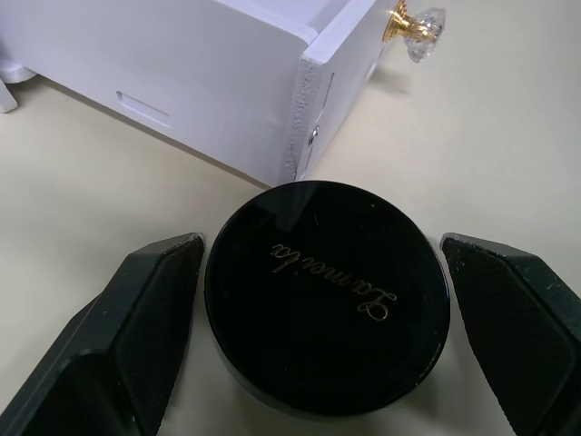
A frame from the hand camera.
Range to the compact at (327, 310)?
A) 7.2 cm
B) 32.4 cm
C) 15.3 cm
A
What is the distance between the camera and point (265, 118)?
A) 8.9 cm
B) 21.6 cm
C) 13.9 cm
A
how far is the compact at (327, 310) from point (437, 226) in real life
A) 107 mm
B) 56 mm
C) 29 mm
B
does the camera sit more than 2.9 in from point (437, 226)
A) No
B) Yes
B
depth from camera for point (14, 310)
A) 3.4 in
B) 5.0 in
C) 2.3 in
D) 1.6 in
A
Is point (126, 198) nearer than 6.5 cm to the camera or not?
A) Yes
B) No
B
